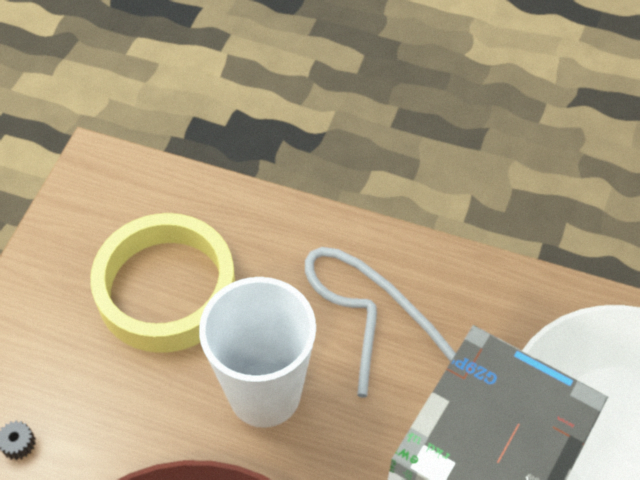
The depth gap between the gear at (19, 445) and the farther point at (526, 114) is 119.1 centimeters.
The vector from the gear at (19, 445) to the cup at (259, 346) has a length of 15.8 centimeters.
Comparing the point at (356, 145) and the cup at (259, 346), the smaller distance from the camera belongs to the cup at (259, 346).
The real-world distance between the point at (356, 145) and the point at (351, 323) is approximately 111.8 centimeters.
From the look of it, the point at (351, 323) is 68.5 centimeters from the camera.
Looking through the camera, the point at (536, 344) is about 65.1 centimeters away.
